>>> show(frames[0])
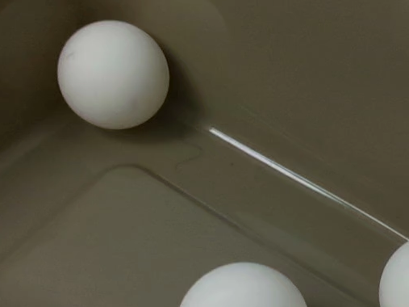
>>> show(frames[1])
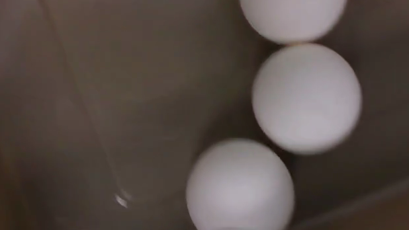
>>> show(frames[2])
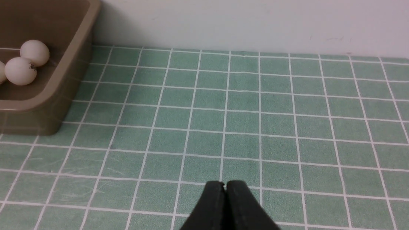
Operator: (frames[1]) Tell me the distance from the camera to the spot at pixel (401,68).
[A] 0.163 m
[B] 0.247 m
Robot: B
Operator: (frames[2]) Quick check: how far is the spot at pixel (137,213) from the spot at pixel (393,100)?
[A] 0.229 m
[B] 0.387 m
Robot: B
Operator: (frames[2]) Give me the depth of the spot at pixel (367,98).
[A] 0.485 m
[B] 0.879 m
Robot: A
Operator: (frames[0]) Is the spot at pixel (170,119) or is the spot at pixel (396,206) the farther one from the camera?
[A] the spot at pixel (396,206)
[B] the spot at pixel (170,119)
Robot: B
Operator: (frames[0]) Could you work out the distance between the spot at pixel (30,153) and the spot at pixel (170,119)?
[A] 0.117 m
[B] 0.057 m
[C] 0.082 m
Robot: B
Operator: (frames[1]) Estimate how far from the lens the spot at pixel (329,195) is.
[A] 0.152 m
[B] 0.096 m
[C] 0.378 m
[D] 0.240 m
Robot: D
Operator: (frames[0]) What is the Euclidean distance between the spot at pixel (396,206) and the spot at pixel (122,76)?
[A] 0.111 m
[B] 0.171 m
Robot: A
